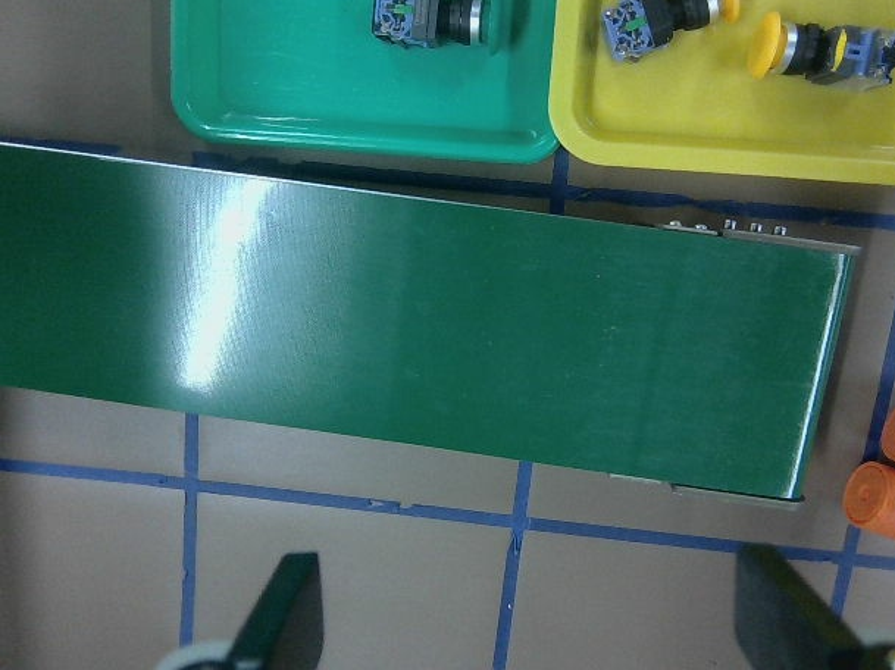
Q1. I'm trying to aim at the green button at (435, 15) — tell me the sideways and up/down shift. Measure in centimeters. No need to be exact.
A1. 4 left; 22 up

Q2. How far forward, along the gripper's axis, is the green button at (435, 15) from the tips of the jaws in centimeters? No need to be exact. Leave out the unit.
A2. 27

